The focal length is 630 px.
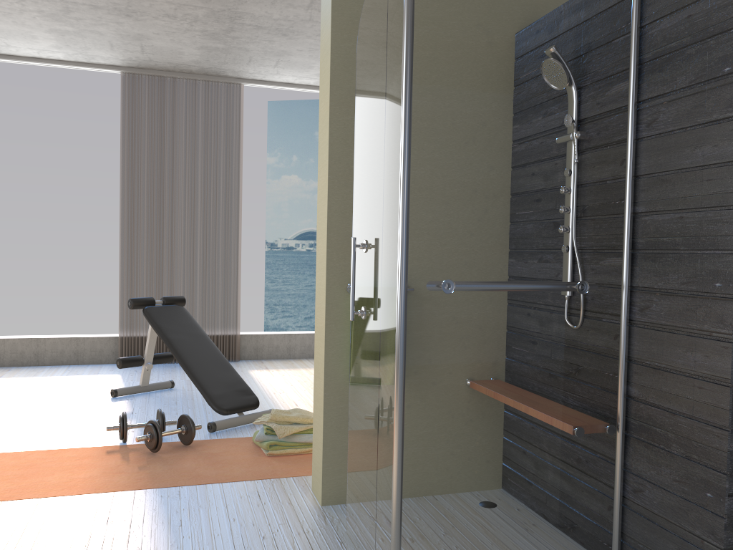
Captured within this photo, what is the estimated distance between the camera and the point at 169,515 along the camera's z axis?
264 centimetres

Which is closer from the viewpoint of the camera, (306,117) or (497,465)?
(497,465)

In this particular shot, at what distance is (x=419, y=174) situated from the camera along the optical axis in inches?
76.3

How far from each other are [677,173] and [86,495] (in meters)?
2.71

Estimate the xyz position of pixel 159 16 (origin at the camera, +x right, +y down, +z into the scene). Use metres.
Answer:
(-1.48, -1.85, 4.54)

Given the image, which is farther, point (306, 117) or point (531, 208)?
point (306, 117)

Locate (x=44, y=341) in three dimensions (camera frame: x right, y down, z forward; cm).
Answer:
(-296, 62, 584)

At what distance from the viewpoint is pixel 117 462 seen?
3272 mm

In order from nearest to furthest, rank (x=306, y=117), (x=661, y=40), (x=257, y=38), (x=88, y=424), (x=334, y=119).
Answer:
1. (x=661, y=40)
2. (x=334, y=119)
3. (x=88, y=424)
4. (x=257, y=38)
5. (x=306, y=117)

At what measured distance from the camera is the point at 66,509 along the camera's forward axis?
2677mm

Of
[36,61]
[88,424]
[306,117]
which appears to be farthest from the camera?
[306,117]

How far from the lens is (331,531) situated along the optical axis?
252 centimetres

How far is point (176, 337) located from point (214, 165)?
233 cm

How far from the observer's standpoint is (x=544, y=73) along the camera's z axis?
205 centimetres

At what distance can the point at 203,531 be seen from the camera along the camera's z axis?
2497mm

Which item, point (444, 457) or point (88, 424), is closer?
point (444, 457)

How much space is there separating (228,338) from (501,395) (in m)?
4.59

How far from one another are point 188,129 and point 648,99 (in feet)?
15.9

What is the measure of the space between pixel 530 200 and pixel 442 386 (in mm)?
661

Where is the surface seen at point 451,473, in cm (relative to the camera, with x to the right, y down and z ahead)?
(27, 63, 201)

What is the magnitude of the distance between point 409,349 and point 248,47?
13.2 feet

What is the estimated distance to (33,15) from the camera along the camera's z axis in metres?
4.58

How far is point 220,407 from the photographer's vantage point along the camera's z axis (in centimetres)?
393
